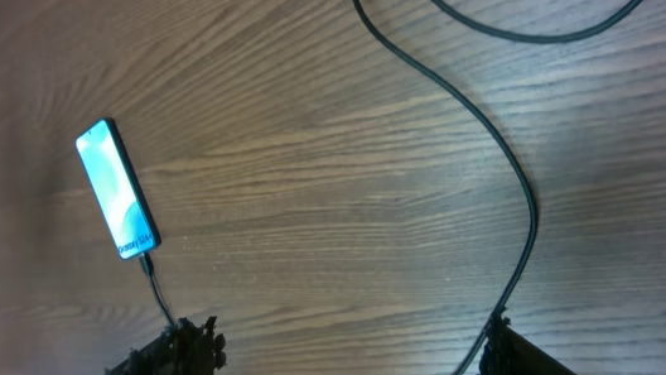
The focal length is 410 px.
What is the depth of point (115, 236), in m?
0.49
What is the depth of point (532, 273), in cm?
29.3
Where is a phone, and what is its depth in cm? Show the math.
Location: (117, 191)
Edges: (92, 127), (142, 253)
Size in the image = √((142 − 92)² + (253 − 127)²) = 136 px
Physical size ≈ 15.7 cm
Distance from the camera = focal length × physical size / size in the image = 410 × 15.7 / 136 = 47.3 cm
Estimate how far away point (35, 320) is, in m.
0.64
